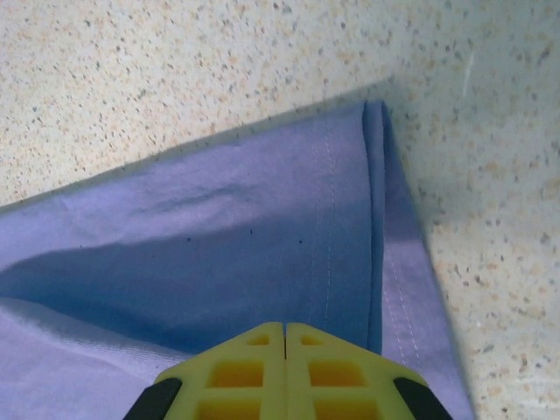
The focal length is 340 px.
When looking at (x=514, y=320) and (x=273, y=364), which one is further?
(x=514, y=320)

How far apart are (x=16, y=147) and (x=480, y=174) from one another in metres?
0.317

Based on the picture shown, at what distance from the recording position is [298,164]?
0.164 m

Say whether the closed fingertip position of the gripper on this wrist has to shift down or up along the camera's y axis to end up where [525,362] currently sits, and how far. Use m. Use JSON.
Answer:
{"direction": "down", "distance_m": 0.023}

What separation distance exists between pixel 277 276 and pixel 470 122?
108 millimetres

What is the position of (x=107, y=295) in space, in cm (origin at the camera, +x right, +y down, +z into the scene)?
(-11.2, 5.3, 21.9)

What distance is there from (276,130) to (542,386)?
0.153m

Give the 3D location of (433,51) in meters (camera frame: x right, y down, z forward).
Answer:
(0.064, -0.068, 0.143)

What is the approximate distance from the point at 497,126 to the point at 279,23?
11.3 cm

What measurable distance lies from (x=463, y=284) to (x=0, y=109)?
34.8cm

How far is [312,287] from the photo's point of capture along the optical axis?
0.161 m

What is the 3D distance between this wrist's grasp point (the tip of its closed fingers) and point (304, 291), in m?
0.071

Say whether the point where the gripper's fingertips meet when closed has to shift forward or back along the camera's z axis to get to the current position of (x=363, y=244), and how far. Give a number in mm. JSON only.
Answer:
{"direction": "forward", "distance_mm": 57}

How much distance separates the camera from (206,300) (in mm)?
189

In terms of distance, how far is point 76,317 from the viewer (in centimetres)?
23.1

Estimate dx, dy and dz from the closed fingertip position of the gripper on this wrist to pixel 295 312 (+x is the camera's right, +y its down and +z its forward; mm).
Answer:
(5, 13, 72)

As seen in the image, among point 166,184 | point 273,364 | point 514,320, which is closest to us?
point 273,364

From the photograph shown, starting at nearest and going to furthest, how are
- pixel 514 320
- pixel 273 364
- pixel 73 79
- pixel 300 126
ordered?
pixel 273 364 < pixel 514 320 < pixel 300 126 < pixel 73 79

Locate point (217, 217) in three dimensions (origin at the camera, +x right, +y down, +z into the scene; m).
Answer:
(-0.034, 0.002, 0.184)

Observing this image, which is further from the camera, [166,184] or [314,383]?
[166,184]

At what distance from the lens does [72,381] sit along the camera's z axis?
235 mm

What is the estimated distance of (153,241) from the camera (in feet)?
0.671

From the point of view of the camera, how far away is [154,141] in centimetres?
20.7

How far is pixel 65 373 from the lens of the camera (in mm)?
238

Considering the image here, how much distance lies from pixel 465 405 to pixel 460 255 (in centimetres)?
6.1

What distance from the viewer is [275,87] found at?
0.173 metres
